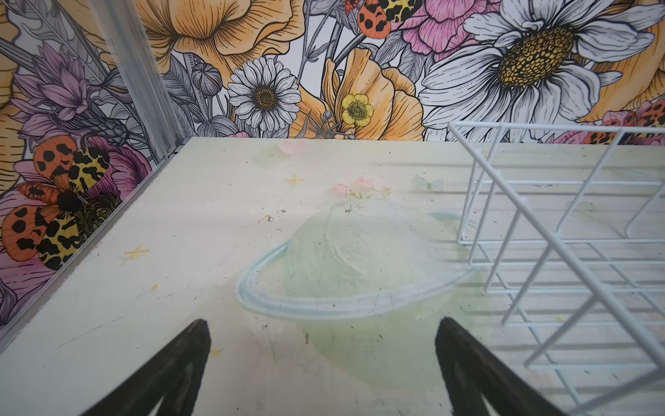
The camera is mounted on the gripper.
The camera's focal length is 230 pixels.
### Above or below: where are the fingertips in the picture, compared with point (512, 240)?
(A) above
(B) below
(B)

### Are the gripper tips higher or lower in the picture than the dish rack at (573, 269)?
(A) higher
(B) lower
(B)

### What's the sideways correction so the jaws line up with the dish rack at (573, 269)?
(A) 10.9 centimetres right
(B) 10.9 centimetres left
(A)

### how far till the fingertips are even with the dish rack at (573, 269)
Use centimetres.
1.5 centimetres

